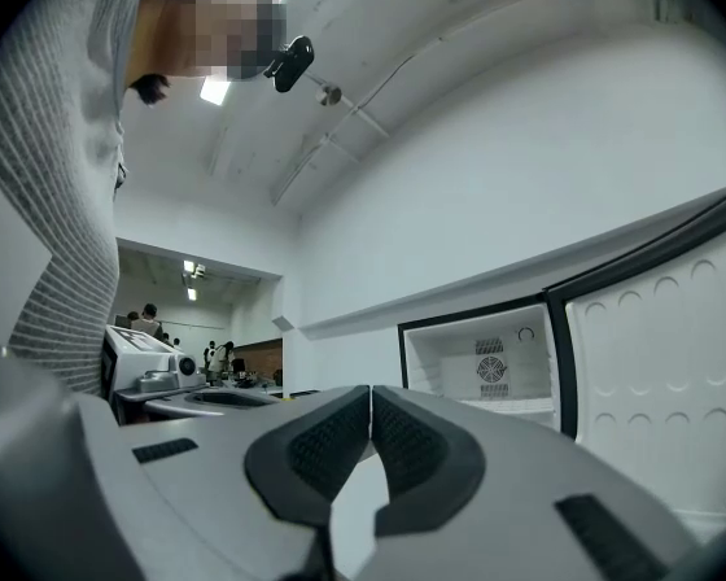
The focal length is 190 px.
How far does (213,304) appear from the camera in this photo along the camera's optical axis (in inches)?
206.37

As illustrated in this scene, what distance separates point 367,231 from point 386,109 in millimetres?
1254

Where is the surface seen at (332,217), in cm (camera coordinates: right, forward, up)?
(-35.9, 218.1, 85.6)

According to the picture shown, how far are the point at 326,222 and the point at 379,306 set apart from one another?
1.349m

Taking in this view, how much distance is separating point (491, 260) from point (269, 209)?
2.818 meters

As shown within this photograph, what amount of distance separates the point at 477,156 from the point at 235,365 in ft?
14.116

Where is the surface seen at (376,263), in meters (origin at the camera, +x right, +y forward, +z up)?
(0.109, 1.544, 0.214)

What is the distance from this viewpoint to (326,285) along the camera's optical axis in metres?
2.020

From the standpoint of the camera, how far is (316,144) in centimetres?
177.7

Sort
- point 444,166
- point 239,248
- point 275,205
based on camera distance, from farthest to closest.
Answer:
point 275,205, point 239,248, point 444,166

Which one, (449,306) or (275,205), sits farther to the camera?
(275,205)

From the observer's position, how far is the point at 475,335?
1.980 feet

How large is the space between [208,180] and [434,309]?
3093 millimetres

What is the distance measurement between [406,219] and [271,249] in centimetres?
186.7

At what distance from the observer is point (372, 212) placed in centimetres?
168.7

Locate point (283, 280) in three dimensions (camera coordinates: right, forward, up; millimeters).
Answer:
(-1032, 2424, 124)

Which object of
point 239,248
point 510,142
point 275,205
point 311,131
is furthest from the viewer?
point 275,205

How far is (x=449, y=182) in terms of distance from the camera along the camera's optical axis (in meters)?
1.164

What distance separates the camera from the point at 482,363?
56.0cm

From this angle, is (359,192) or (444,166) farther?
(359,192)

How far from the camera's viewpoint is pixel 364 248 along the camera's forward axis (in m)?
1.674

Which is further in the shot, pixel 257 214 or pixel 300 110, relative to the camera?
pixel 257 214

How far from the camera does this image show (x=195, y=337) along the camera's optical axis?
4633 millimetres
